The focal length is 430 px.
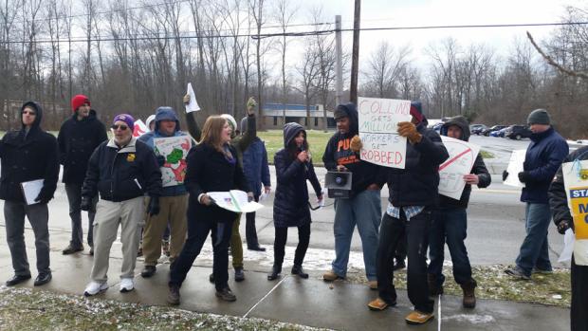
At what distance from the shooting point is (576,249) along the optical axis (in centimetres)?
295

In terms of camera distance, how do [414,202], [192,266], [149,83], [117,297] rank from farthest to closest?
[149,83] → [192,266] → [117,297] → [414,202]

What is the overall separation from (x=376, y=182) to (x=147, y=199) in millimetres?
2741

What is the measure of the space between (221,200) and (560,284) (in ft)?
12.5

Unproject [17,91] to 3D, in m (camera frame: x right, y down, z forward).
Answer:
(-33.01, -8.83, 51.78)

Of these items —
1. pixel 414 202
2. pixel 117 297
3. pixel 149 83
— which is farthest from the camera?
pixel 149 83

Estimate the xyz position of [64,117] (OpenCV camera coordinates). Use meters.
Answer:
(-27.87, -5.89, 52.78)

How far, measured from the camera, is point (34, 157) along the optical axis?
4.71 meters

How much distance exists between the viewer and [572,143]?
31.2 meters

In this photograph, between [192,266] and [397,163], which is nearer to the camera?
[397,163]

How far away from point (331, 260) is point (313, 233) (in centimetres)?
160

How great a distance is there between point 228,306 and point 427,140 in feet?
7.91

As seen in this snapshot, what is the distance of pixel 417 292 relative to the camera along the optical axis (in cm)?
375

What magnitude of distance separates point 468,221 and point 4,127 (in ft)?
175

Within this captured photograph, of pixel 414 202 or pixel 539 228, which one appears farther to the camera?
pixel 539 228

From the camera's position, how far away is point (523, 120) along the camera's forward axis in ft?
209

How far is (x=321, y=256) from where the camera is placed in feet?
19.4

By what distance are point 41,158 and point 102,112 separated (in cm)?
5349

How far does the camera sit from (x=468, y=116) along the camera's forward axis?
7188cm

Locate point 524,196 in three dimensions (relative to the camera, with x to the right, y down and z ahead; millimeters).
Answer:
(2577, 349, 4840)

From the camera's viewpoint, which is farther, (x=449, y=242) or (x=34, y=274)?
(x=34, y=274)

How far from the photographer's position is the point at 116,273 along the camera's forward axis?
5.17 m

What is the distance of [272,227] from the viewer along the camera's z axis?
7742 millimetres
